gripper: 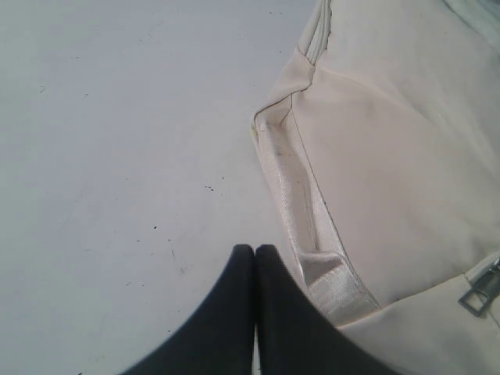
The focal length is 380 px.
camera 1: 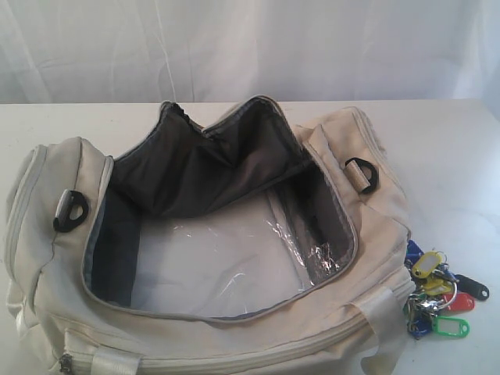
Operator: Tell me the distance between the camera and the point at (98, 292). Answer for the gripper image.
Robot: Roughly 26.1cm.
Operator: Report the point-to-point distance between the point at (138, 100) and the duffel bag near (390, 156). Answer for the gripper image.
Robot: Roughly 29.3cm.
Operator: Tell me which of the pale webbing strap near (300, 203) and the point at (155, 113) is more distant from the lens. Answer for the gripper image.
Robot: The point at (155, 113).
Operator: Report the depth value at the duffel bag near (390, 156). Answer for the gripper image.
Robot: Roughly 24.5cm.
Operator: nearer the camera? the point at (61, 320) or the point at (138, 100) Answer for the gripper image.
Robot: The point at (61, 320).
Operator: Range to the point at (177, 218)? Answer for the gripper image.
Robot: Roughly 30.4cm.
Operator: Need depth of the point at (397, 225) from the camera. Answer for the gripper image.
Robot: Roughly 22.7cm.
